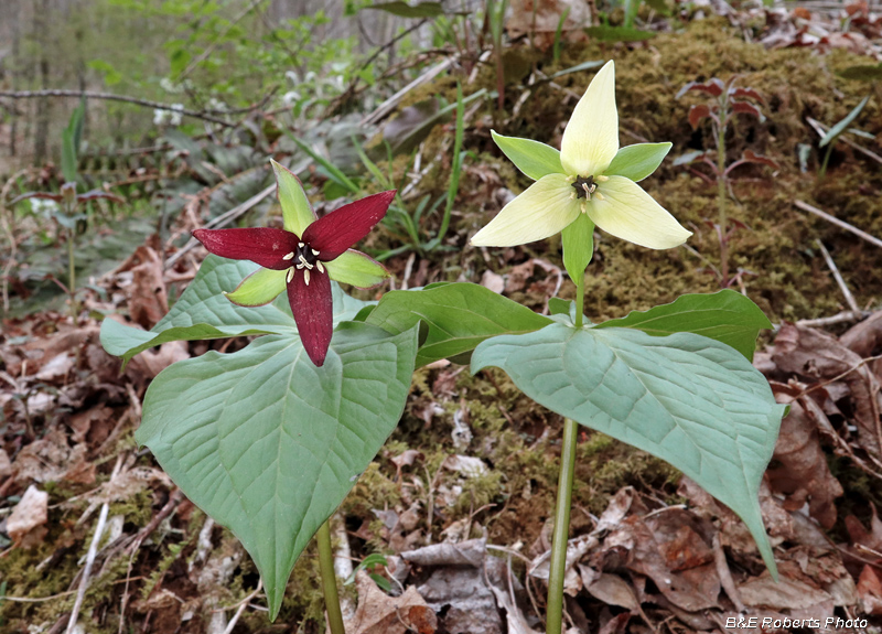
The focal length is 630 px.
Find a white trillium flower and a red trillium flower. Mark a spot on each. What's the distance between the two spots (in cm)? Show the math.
White trillium flower: pixel (584, 181), depth ≈ 22.6 cm
Red trillium flower: pixel (303, 257), depth ≈ 22.7 cm
Gap in the image plane ≈ 10.6 cm
Depth gap = 22.7 - 22.6 = 0.1 cm
Total distance = √(gap in the image plane² + depth gap²) = √(10.6² + 0.1²) = 10.6 cm
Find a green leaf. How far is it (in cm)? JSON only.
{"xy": [655, 401], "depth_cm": 19.4}
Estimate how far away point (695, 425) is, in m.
0.188
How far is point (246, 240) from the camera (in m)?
0.218
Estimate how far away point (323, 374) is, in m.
0.219
